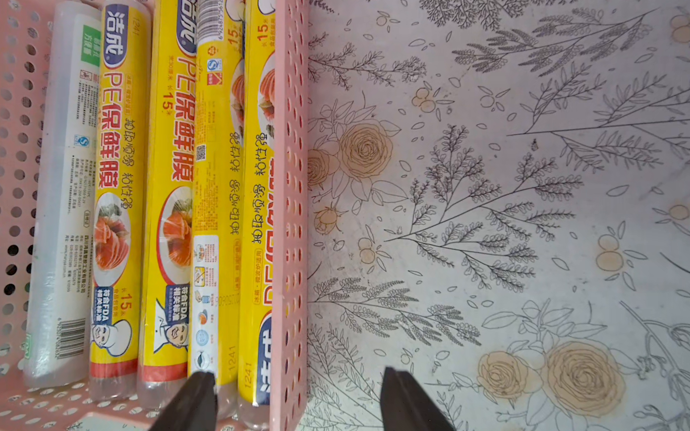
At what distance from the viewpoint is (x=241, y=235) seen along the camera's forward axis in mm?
232

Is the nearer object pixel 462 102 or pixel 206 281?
pixel 206 281

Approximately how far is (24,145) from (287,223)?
0.845 feet

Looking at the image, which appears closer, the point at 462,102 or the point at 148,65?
the point at 462,102

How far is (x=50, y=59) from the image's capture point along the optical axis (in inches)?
10.02

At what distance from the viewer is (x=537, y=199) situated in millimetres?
231

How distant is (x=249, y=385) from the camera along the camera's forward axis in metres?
0.21

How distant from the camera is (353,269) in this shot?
245mm

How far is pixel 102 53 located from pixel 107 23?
0.02 metres

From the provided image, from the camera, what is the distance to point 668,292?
21.6 cm

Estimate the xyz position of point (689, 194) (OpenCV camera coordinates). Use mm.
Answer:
(189, -12, 219)

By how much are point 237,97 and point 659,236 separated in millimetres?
271

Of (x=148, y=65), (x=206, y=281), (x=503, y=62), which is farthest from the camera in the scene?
(x=148, y=65)

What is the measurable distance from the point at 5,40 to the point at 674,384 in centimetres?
50.7

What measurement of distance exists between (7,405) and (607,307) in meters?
0.41

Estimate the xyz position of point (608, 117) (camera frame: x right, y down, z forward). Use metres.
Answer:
(0.157, -0.056, 0.228)

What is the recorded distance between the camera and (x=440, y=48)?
0.25 meters

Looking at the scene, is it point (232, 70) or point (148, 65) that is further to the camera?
point (148, 65)

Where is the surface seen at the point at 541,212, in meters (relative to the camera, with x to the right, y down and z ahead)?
(0.119, -0.002, 0.230)

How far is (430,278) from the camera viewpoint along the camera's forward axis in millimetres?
237

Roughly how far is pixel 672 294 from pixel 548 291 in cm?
5.8

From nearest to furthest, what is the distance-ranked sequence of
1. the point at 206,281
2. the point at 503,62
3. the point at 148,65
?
the point at 206,281
the point at 503,62
the point at 148,65

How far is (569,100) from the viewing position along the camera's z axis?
0.23m
